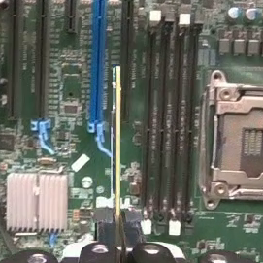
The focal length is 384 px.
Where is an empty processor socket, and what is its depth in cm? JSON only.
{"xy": [251, 144], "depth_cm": 27.9}
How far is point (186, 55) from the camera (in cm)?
27.8
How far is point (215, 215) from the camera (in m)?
0.285
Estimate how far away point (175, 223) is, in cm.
27.2
